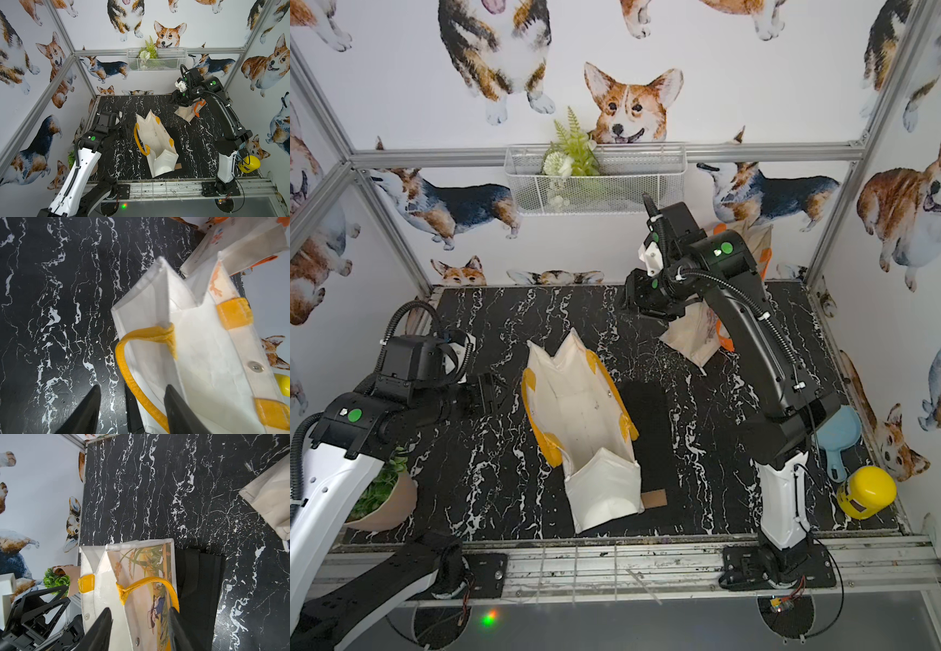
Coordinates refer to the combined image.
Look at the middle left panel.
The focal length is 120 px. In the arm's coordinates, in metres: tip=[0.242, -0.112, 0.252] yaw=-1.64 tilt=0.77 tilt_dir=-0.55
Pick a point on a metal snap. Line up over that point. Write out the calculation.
Metal snap: pixel (255, 367)
Where the gripper would land: (95, 361)
Gap right in the image: about 0.195 m
Gap up in the image: about 0.005 m, after correcting for the viewing angle (in raw pixels, the point is below the landing spot)
Image right, in the arm's axes = (cos(yaw), sin(yaw)) = (cos(-1.64), sin(-1.64)) = (-0.069, -0.998)
Image up, in the arm's axes = (-sin(yaw), cos(yaw)) = (0.998, -0.069)
Move = gap right * image right + gap up * image up = 0.195 * (-0.069, -0.998) + 0.005 * (0.998, -0.069) = (-0.008, -0.195) m
New position = tip + move = (0.242, -0.112) + (-0.008, -0.195) = (0.234, -0.307) m
Length of the move = sqrt((-0.008)^2 + (-0.195)^2) = 0.195 m
Lined up before the move (within 0.02 m)? 0.195 >= 0.02, so no
